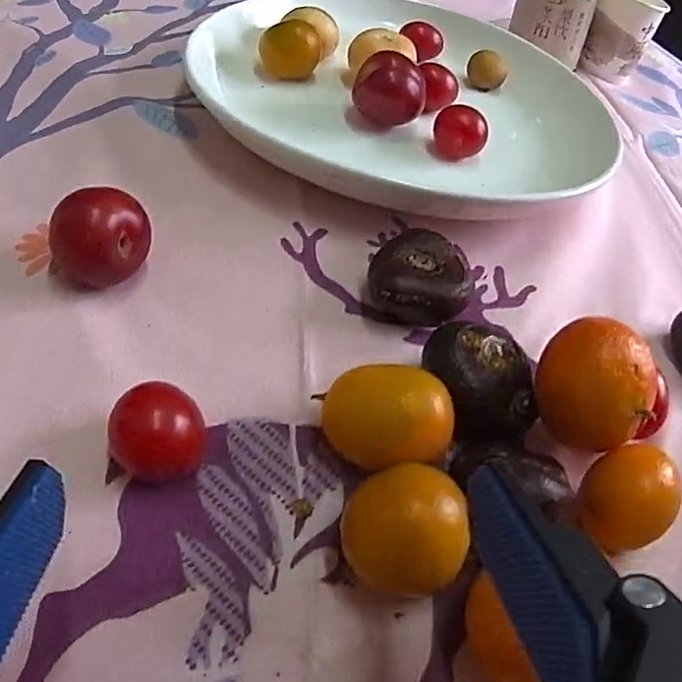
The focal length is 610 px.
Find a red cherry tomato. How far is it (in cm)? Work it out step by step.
Pixel: (155, 426)
Edge pixels: (156, 381), (156, 482)
Apparent span = 482 − 381 = 101 px
Actual span ≈ 2.9 cm
Depth = focal length × actual span / apparent span = 610 × 2.9 / 101 = 17.5 cm
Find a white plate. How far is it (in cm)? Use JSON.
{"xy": [554, 142], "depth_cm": 32.5}
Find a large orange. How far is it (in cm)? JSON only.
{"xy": [597, 368], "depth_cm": 16.5}
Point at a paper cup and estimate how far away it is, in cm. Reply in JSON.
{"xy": [630, 13], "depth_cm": 37.4}
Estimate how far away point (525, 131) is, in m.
0.34
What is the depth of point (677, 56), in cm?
112.1
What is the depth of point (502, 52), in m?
0.38
